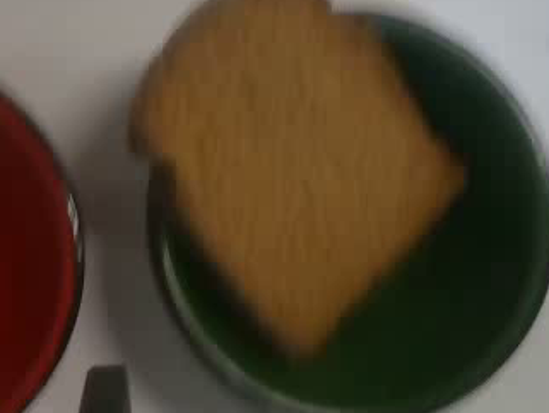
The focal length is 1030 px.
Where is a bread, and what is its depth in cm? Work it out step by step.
Position in the image: (305, 156)
Endpoints: (192, 14), (387, 272)
Apparent size = √((387 - 192)² + (272 - 14)²) = 323 px
True size ≈ 11.9 cm
Depth = focal length × true size / apparent size = 1030 × 11.9 / 323 = 37.9 cm
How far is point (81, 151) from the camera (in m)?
0.43
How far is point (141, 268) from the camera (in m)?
0.43
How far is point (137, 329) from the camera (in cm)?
43.3
